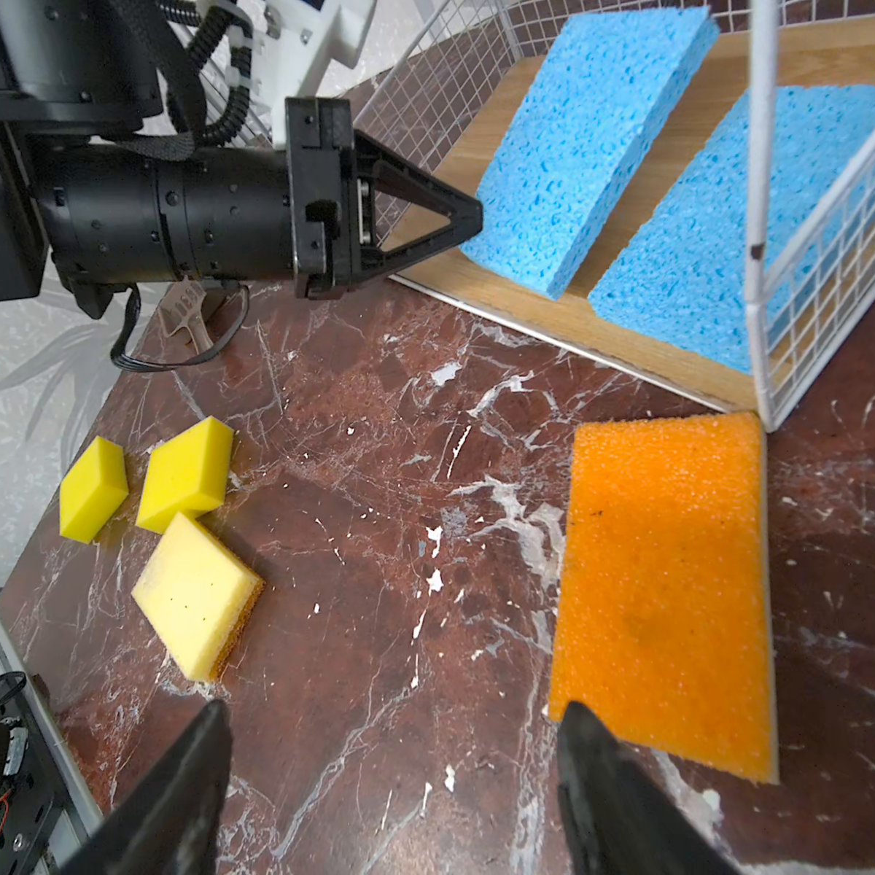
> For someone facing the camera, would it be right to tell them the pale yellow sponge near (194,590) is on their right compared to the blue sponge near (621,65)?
yes
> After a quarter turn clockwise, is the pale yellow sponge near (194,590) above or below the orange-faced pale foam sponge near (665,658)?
above
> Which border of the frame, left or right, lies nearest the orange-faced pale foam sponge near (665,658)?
right
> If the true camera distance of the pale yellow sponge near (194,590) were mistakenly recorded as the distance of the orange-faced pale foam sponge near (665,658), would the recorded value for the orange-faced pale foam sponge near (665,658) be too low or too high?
too high
